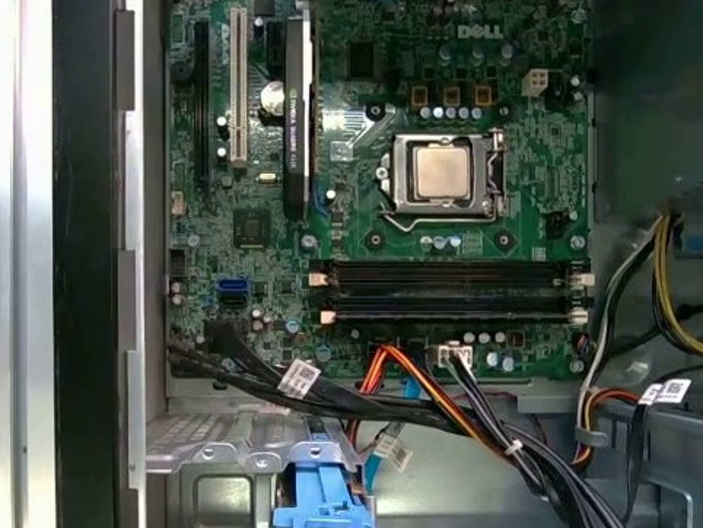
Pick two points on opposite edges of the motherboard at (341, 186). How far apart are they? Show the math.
Real span ≈ 24.3 cm
Edges: (171, 186), (588, 186)
Apparent span = 588 - 171 = 417 px
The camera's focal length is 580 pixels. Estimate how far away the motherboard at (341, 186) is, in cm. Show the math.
Depth = focal length × real span / apparent span = 580 × 24.3 / 417 = 33.8 cm
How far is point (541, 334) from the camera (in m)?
0.336
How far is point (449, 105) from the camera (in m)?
0.329
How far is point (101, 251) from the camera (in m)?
0.177
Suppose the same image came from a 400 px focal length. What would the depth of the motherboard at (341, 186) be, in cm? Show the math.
Depth = focal length × real span / apparent span = 400 × 24.3 / 417 = 23.3 cm
